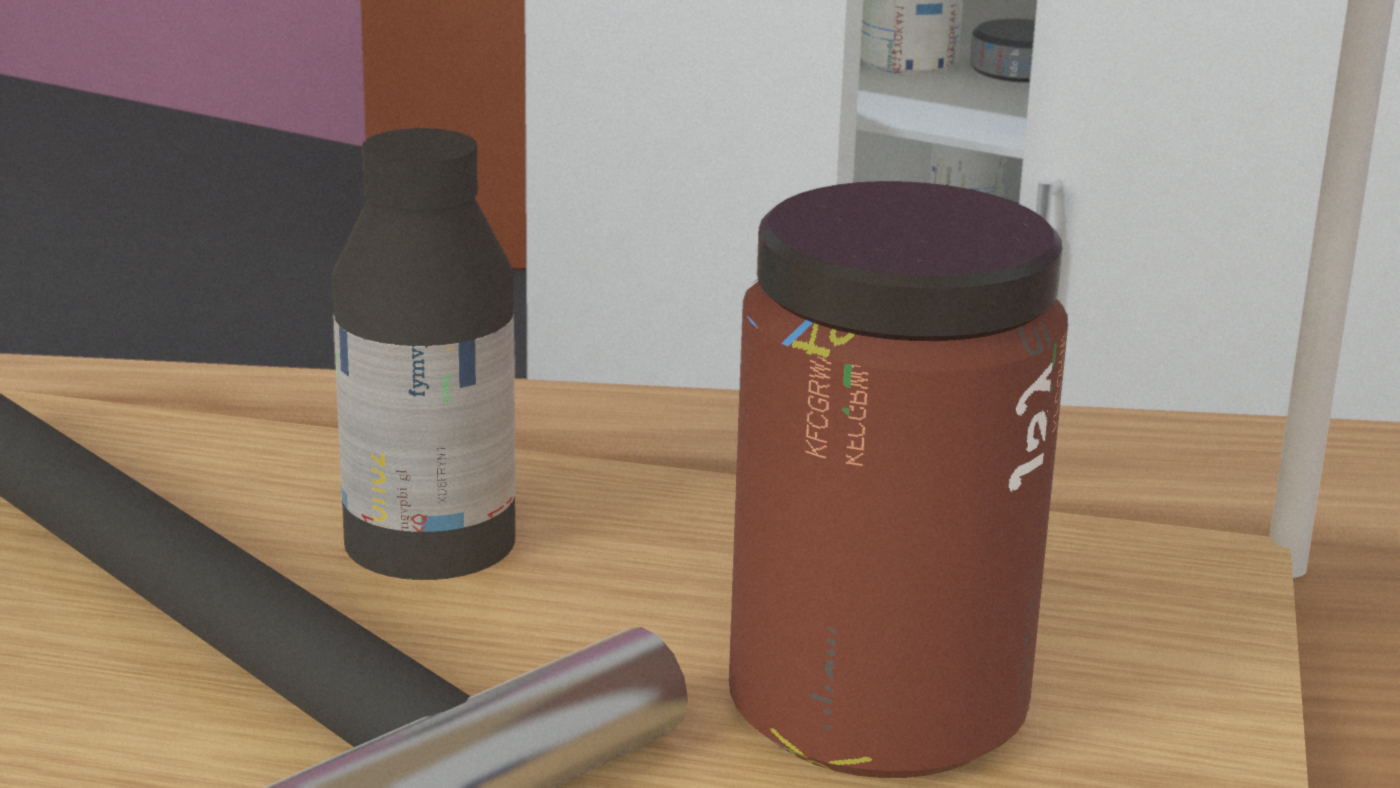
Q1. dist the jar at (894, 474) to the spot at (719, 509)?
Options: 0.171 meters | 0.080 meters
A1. 0.171 meters

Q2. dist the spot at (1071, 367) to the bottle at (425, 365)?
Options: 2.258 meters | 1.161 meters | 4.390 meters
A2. 1.161 meters

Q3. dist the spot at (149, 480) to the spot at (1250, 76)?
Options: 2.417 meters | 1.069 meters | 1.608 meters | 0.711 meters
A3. 1.069 meters

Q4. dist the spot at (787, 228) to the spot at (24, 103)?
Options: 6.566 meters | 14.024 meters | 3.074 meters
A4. 3.074 meters

